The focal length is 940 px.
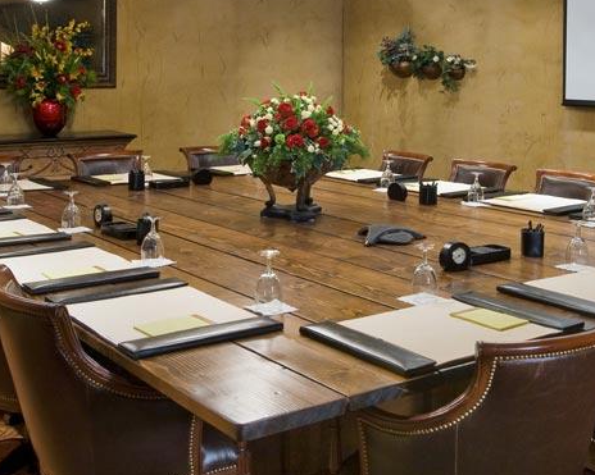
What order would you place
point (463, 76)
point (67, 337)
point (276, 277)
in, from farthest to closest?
point (463, 76), point (276, 277), point (67, 337)

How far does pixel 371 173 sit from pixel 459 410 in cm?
363

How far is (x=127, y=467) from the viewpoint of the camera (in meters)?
2.34

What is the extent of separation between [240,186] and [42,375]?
2876 millimetres

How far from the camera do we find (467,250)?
3.03 m

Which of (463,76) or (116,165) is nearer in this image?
(116,165)

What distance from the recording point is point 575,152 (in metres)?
6.63

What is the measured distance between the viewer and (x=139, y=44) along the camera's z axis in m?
7.84

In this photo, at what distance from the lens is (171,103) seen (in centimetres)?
805

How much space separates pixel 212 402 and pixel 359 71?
6.96m

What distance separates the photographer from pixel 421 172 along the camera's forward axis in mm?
5411

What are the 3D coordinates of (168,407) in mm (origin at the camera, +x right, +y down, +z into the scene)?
(-306, 411, 2341)

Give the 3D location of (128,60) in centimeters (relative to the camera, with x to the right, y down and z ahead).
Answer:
(-135, -144, 782)

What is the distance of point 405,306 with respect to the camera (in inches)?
103

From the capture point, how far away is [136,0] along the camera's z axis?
777 cm

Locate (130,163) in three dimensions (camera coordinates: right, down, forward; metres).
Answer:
(-1.00, -0.45, 5.88)

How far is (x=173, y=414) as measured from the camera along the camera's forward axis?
235cm

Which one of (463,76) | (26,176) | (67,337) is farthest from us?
(463,76)

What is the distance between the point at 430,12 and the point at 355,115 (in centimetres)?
135

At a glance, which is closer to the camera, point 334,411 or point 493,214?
point 334,411

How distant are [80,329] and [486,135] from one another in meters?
5.38

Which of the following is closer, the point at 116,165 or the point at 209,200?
the point at 209,200

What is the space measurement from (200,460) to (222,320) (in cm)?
35
